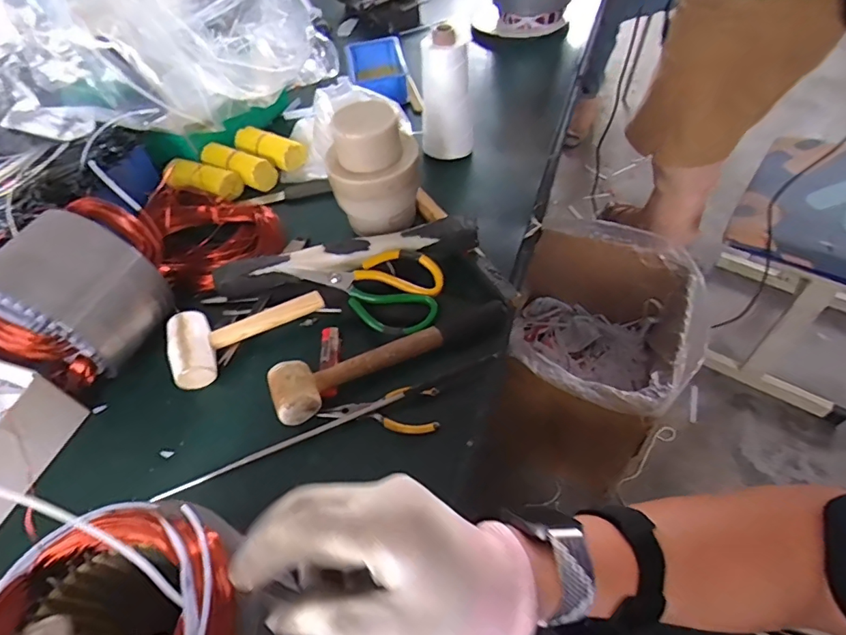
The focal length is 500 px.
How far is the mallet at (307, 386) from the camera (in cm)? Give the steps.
Edges: (267, 385), (443, 343)
Real span parallel to the image plane ≈ 18.6 cm
Span in pixels = sqrt((443 - 267)^2 + (385 - 343)^2) = 181 px
Depth = focal length * real span / span in pixels = 500 * 18.6 / 181 = 51.4 cm
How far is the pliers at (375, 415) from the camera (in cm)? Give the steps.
Edges: (317, 415), (438, 390)
Real span parallel to the image plane ≈ 12.3 cm
Span in pixels = sqrt((438 - 317)^2 + (415 - 390)^2) = 124 px
Depth = focal length * real span / span in pixels = 500 * 12.3 / 124 = 49.6 cm
